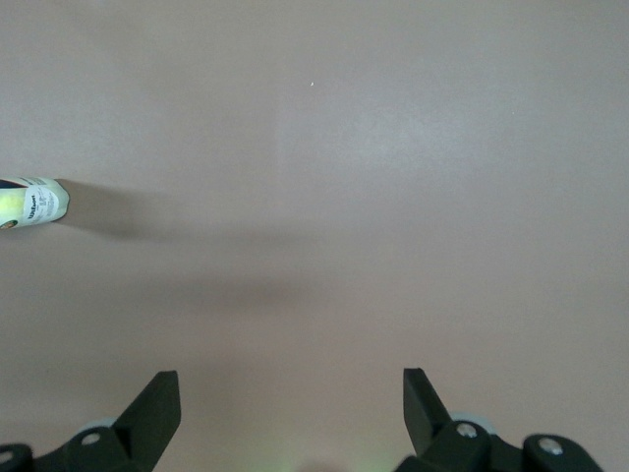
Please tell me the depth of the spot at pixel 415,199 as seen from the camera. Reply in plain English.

The camera sees the spot at pixel 415,199 at a depth of 61.2 cm.

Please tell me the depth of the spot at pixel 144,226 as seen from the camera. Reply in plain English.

The camera sees the spot at pixel 144,226 at a depth of 63.2 cm.

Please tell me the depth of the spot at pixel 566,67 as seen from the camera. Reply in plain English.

The camera sees the spot at pixel 566,67 at a depth of 57.4 cm.

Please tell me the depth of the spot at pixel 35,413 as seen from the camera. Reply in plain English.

The camera sees the spot at pixel 35,413 at a depth of 69.1 cm.

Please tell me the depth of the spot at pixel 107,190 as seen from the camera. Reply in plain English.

The camera sees the spot at pixel 107,190 at a depth of 62.5 cm.

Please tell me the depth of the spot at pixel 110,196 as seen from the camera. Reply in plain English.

The camera sees the spot at pixel 110,196 at a depth of 62.6 cm.

